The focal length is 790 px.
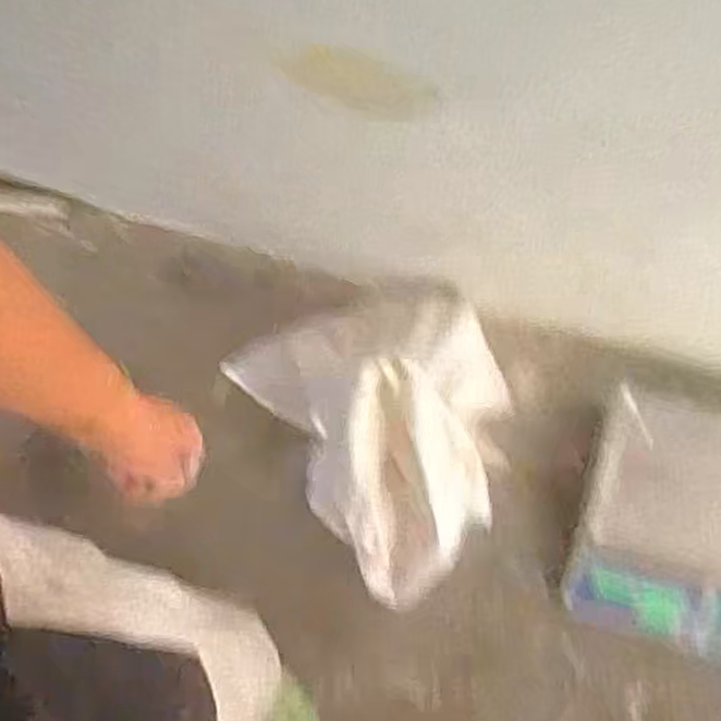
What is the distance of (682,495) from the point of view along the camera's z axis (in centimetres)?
114.9

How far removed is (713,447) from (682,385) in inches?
3.99

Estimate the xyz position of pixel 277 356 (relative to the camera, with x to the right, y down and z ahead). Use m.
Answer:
(-0.133, -0.006, 1.277)

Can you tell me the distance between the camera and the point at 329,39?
0.86 meters

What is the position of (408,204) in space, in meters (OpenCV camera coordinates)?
(0.070, -0.224, 1.151)

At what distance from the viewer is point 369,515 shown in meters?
1.04

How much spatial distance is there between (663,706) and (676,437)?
1.248 feet

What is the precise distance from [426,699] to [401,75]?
82.3 centimetres

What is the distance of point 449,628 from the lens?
3.728 ft

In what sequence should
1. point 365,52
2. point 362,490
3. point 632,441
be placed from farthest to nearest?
point 632,441 → point 362,490 → point 365,52

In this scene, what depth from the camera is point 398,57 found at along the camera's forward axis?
0.85 metres

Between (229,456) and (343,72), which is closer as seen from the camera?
(343,72)

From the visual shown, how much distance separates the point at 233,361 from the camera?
1272mm

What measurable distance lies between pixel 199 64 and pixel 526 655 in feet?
2.95

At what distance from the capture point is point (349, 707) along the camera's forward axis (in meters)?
1.11

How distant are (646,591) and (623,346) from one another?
1.176 feet

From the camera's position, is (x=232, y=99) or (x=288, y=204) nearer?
(x=232, y=99)

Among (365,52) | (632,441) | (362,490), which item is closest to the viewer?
(365,52)

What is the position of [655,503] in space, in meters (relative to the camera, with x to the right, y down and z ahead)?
(0.435, 0.211, 1.156)

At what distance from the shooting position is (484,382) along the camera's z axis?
3.869 feet

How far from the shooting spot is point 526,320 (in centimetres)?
121.5

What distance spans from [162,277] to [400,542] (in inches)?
22.66

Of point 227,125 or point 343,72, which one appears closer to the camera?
point 343,72
